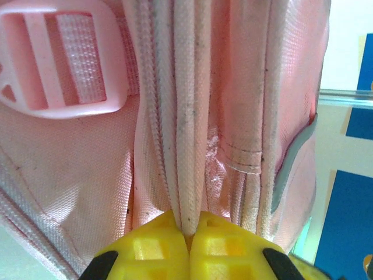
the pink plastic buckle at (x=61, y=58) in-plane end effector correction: 4 cm left, 6 cm up
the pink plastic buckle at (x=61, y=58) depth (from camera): 7 cm
